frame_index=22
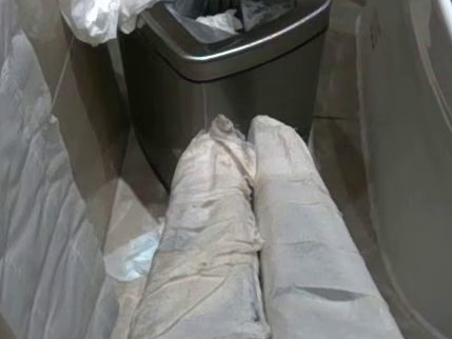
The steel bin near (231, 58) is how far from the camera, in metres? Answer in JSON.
{"answer_m": 0.625}
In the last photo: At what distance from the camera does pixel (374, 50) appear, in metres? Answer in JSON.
{"answer_m": 0.904}
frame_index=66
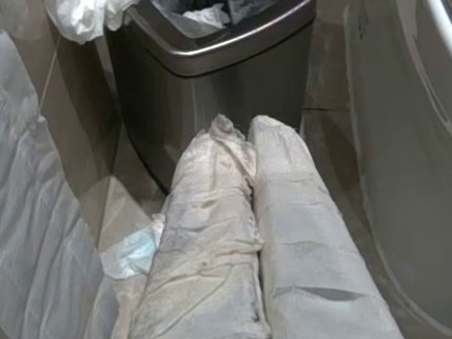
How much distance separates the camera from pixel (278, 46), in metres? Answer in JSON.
{"answer_m": 0.658}
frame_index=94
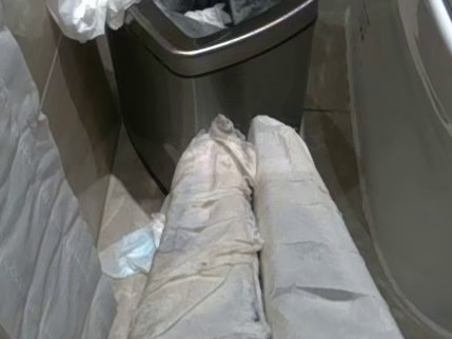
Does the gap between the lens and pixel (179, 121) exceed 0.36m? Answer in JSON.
{"answer": true}
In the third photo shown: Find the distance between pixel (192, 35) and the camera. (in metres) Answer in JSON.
{"answer_m": 0.640}
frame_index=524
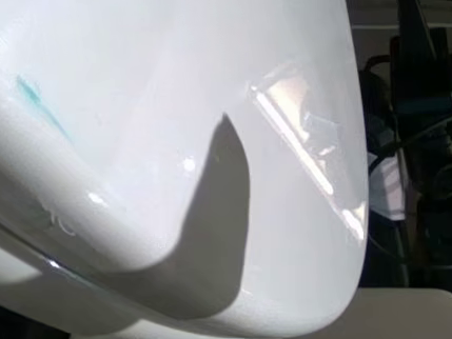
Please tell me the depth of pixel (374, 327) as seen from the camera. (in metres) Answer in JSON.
{"answer_m": 0.404}
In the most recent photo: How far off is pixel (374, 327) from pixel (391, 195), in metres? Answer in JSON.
{"answer_m": 0.281}
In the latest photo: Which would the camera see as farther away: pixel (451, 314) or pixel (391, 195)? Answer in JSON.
{"answer": "pixel (391, 195)"}
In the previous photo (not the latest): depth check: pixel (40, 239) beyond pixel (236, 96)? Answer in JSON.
{"answer": false}
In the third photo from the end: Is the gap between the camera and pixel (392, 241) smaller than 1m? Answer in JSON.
{"answer": true}
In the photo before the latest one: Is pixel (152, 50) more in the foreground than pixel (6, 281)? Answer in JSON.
{"answer": false}
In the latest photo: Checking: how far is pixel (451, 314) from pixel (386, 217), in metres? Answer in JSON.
{"answer_m": 0.301}
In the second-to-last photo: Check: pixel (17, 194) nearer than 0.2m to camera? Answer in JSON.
{"answer": false}
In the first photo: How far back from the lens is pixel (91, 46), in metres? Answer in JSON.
{"answer_m": 0.654}
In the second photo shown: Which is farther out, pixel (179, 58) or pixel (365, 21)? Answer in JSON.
{"answer": "pixel (365, 21)"}
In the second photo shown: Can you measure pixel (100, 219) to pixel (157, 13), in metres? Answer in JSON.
{"answer_m": 0.305}
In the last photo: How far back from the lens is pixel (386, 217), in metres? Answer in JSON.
{"answer_m": 0.681}
